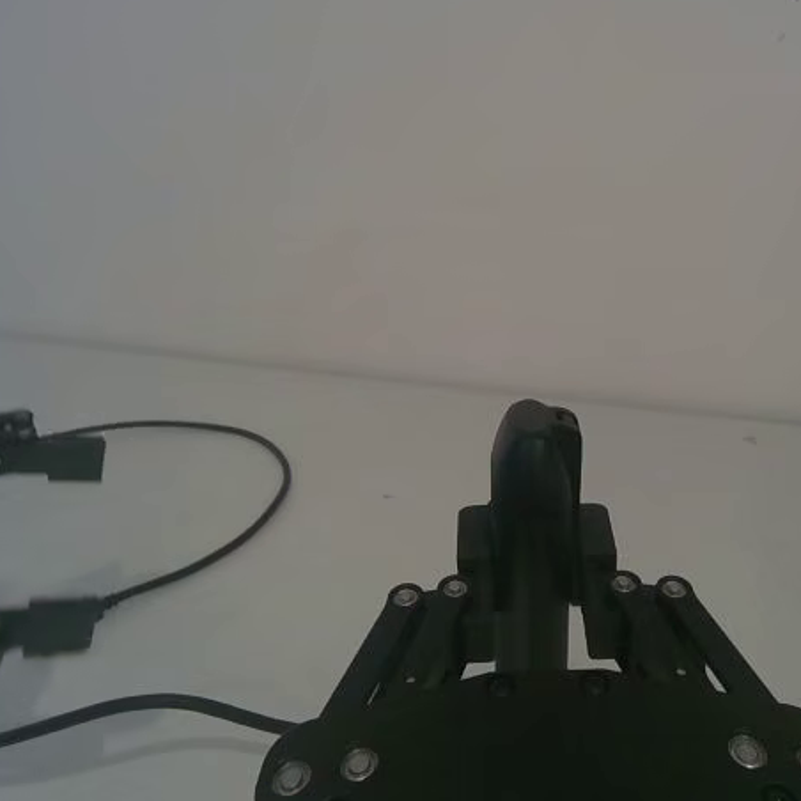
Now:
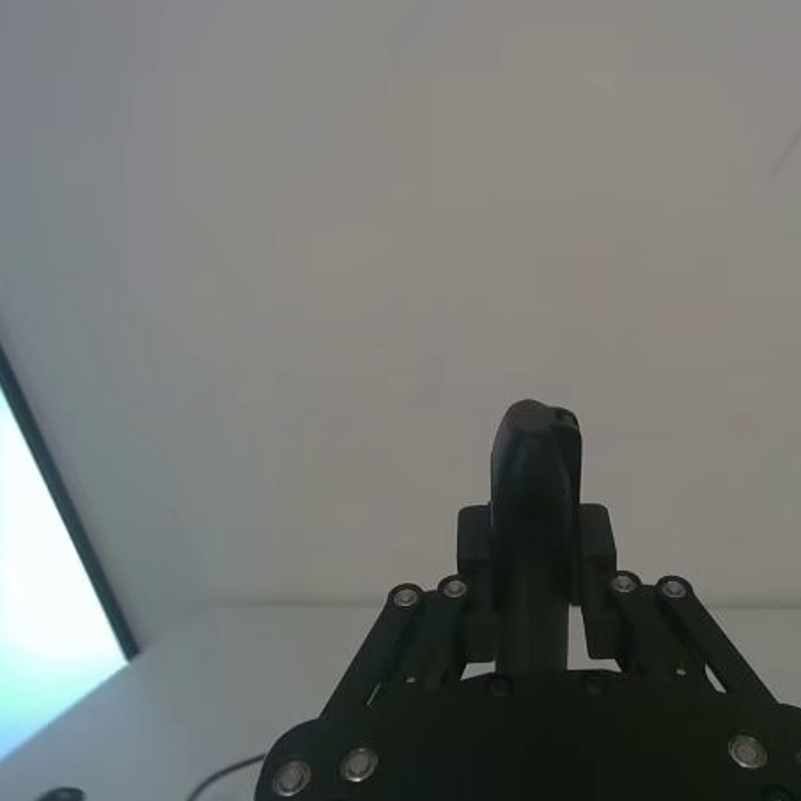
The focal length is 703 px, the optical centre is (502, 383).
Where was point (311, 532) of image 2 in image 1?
[69, 251]
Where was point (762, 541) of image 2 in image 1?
[571, 333]
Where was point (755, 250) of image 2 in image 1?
[645, 18]
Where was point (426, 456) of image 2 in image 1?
[233, 180]
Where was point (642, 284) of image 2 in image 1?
[522, 26]
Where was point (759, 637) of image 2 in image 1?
hidden
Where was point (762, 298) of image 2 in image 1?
[638, 73]
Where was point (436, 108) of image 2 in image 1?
out of view
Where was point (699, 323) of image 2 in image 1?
[569, 86]
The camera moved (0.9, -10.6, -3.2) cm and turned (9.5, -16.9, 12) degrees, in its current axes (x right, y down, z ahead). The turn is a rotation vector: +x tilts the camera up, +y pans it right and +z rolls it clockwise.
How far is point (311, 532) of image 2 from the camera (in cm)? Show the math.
Match in image 1: (69, 251)
Lens distortion: small
Corrected for the turn = (69, 251) rotated by (-9.5, 16.9, -12) degrees = (315, 438)
Disparity in y = 438 - 532 = -94 px
Pixels from centre = 438 - 383 = 55 px
Depth = (focal length × move down - pixels from centre × move ahead) / disparity = (703 × (-10.6) - 55 × (-3.2)) / (-94) = (-7451.8 - (-176)) / (-94) = -7275.8 / (-94) = 77.4 cm
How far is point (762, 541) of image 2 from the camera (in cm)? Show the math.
Match in image 1: (571, 333)
Lens distortion: small
Corrected for the turn = (571, 333) rotated by (-9.5, 16.9, -12) degrees = (792, 413)
Disparity in y = 413 - 541 = -128 px
Pixels from centre = 413 - 383 = 30 px
Depth = (focal length × move down - pixels from centre × move ahead) / disparity = (703 × (-10.6) - 30 × (-3.2)) / (-128) = (-7451.8 - (-96)) / (-128) = -7355.8 / (-128) = 57.5 cm
